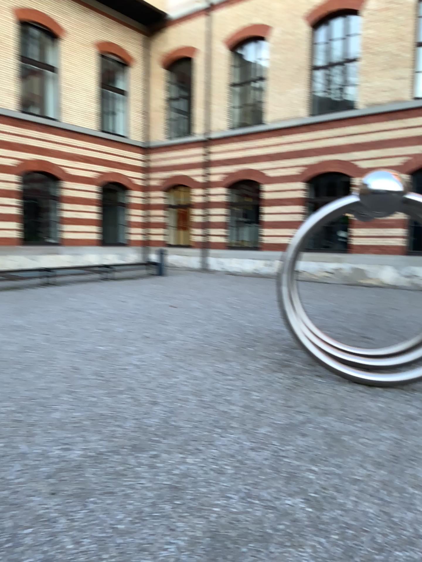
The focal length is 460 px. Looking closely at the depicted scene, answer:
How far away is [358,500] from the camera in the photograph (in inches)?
107

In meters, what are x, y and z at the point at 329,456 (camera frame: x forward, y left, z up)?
(3.23, -0.83, -1.27)

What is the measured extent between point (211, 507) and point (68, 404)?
1893 millimetres

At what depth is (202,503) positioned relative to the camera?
2.67 metres

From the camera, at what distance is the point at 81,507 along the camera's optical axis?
2.60m

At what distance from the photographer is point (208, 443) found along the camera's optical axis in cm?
338

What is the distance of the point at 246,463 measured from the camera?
123 inches

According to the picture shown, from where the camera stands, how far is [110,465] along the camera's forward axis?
9.97ft

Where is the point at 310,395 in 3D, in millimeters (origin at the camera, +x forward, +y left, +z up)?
(4461, -959, -1157)

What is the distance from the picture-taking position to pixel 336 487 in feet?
9.34

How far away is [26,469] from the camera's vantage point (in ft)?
9.74

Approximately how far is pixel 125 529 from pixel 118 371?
8.47 feet

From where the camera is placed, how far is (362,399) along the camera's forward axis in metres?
4.35

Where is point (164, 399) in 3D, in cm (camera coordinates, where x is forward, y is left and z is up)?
(422, 41, -113)
